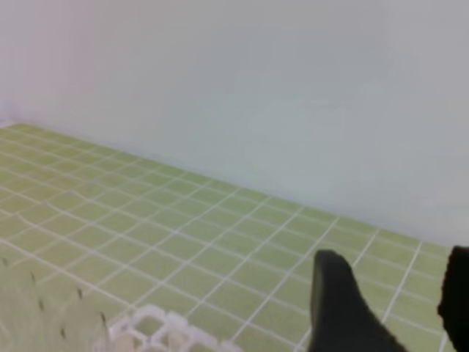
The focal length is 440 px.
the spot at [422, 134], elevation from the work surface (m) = 0.12
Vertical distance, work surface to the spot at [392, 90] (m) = 0.16
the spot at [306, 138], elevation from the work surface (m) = 0.09
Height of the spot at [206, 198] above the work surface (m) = 0.00
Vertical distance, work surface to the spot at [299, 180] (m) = 0.03
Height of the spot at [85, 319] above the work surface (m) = 0.00
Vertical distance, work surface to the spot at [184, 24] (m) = 0.20
